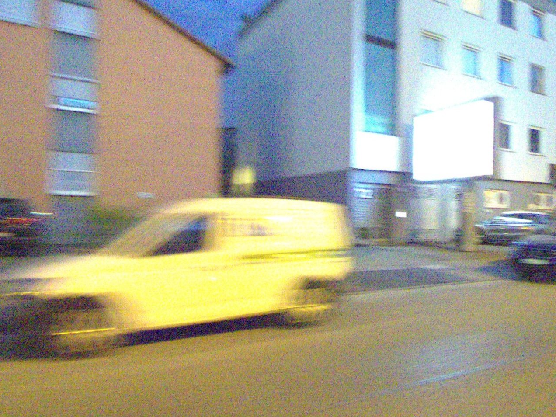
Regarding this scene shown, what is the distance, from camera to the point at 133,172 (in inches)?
702

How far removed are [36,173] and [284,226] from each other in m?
13.7

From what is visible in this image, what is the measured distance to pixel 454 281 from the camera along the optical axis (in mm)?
10079

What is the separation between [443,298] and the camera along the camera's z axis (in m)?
7.91

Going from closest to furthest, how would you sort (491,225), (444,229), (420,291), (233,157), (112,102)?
(420,291)
(112,102)
(491,225)
(444,229)
(233,157)

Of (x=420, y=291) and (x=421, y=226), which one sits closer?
(x=420, y=291)

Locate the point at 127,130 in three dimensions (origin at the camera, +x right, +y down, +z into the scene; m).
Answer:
(-5.96, -3.01, 17.73)

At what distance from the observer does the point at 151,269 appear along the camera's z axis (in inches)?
203

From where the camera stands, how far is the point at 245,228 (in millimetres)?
5742

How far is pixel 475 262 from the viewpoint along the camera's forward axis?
1292 centimetres

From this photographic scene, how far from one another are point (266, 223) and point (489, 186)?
19288 millimetres

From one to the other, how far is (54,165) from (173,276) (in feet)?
45.3

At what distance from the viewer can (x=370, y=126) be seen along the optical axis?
714 inches

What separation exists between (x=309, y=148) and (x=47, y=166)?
36.4 feet

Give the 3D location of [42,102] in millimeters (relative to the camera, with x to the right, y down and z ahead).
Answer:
(-8566, -3711, 16459)

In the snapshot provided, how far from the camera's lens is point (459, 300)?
7696 mm

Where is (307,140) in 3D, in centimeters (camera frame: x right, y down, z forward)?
(149, -323, 2124)

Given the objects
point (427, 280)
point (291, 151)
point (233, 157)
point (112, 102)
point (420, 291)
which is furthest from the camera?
point (233, 157)

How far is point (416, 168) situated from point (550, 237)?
792cm

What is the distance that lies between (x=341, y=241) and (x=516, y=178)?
19751mm

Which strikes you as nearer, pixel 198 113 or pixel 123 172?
pixel 123 172

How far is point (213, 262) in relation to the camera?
18.0ft

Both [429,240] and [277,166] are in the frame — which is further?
[277,166]
